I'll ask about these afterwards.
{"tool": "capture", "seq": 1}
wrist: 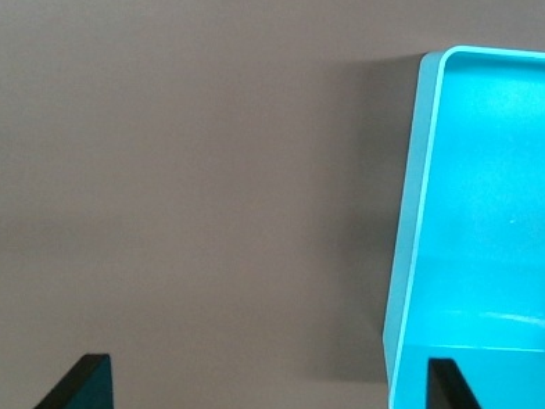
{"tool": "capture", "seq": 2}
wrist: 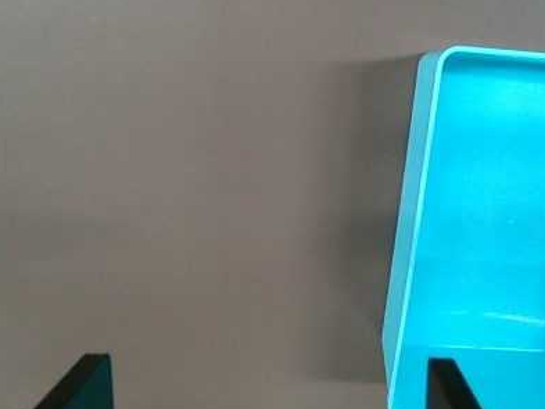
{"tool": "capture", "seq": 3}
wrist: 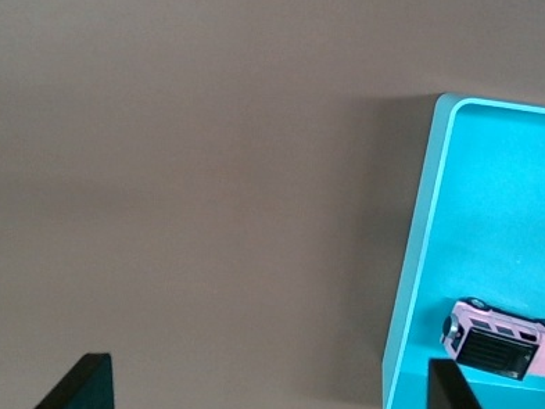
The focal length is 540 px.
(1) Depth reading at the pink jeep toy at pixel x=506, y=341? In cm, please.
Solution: Around 50.0 cm.
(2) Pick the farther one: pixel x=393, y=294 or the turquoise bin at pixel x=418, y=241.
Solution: Pixel x=393, y=294 is more distant.
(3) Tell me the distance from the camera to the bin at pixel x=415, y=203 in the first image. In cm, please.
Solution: I'd say 43.5 cm.
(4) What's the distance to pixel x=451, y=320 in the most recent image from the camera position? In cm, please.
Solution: It's about 51.9 cm away.
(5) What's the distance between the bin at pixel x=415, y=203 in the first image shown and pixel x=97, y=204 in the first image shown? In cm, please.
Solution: It comes to 29.8 cm.
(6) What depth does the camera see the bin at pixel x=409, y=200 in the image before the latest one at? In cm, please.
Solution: Looks like 46.0 cm.
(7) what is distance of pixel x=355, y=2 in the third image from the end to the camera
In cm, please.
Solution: That's 45.6 cm.
